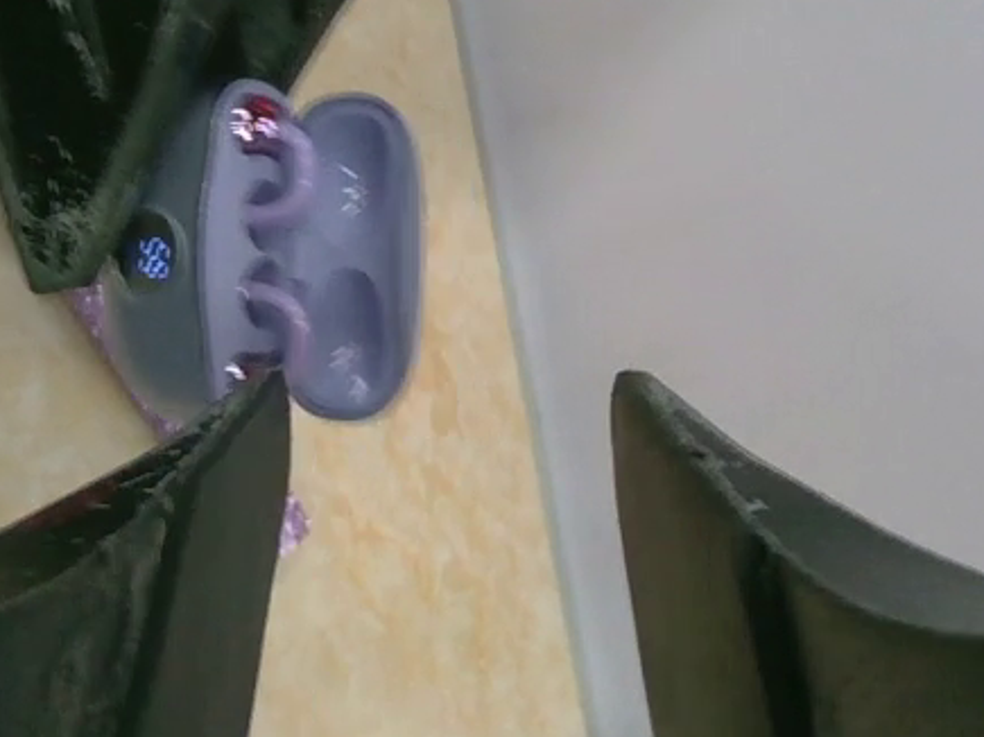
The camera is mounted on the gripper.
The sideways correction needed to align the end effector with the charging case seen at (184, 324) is 4.6cm left.
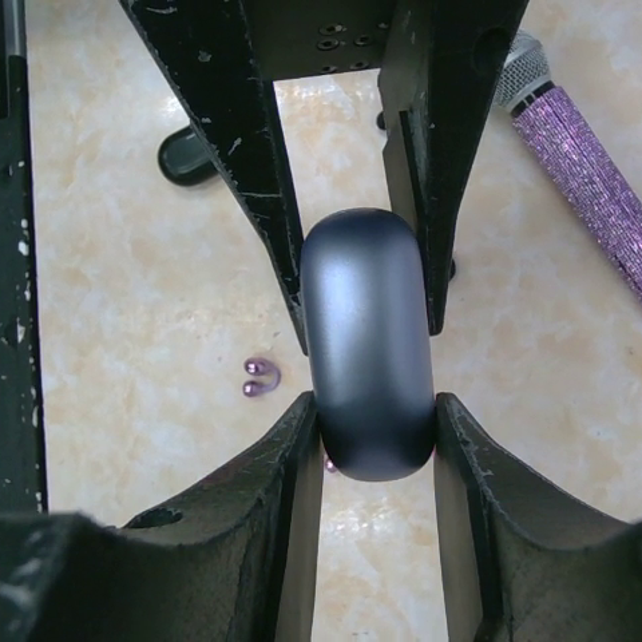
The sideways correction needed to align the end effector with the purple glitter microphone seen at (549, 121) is 10.7cm right.
